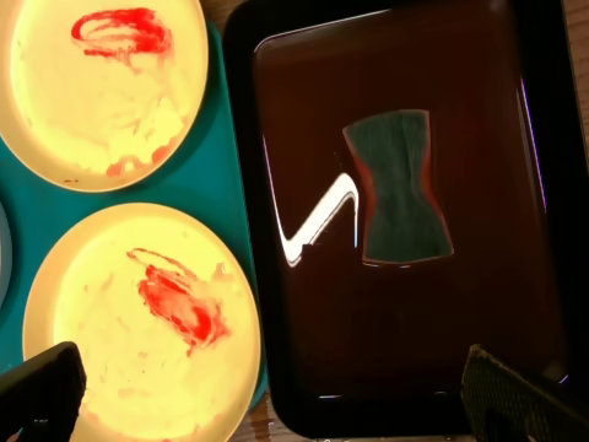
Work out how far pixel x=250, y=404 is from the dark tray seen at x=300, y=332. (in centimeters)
6.1 centimeters
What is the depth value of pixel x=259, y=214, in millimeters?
271 millimeters
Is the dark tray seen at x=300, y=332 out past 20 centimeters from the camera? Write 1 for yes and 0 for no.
1
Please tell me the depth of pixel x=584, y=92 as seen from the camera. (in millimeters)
251 millimeters
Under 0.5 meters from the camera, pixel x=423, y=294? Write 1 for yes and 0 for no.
1
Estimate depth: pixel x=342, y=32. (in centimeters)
26.9 centimeters
